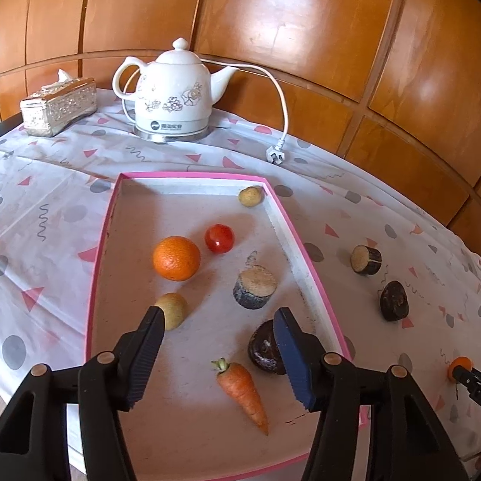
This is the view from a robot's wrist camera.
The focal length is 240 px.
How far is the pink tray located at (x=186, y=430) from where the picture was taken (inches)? 5.1 in
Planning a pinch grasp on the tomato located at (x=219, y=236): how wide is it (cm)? 2.8 cm
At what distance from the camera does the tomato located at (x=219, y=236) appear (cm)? 22.4 cm
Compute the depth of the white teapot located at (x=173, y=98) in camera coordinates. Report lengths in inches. 13.2 in
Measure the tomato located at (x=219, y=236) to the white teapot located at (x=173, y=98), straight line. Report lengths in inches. 10.8 in
